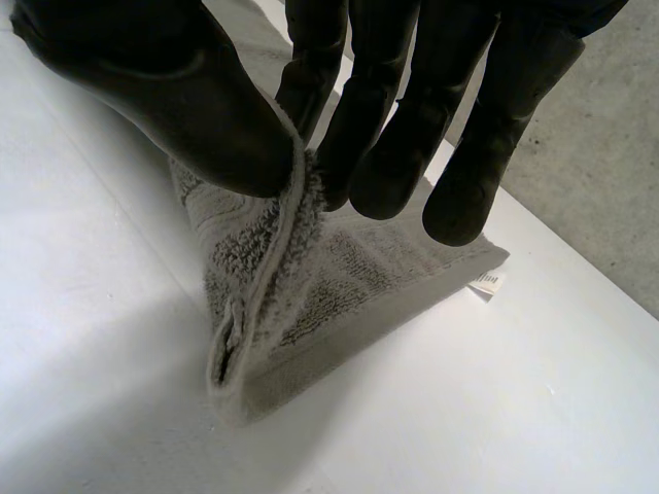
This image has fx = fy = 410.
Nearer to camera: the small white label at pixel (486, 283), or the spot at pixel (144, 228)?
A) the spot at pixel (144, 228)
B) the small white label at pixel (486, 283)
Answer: A) the spot at pixel (144, 228)
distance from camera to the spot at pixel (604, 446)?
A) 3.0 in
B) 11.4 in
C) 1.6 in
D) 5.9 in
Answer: B) 11.4 in
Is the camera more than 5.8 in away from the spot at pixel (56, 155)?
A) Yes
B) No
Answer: A) Yes
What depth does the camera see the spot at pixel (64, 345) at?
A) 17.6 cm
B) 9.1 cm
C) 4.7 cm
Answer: A) 17.6 cm
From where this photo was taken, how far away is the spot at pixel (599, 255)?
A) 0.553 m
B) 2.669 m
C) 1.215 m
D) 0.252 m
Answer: A) 0.553 m
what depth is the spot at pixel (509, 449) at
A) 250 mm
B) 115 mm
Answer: A) 250 mm
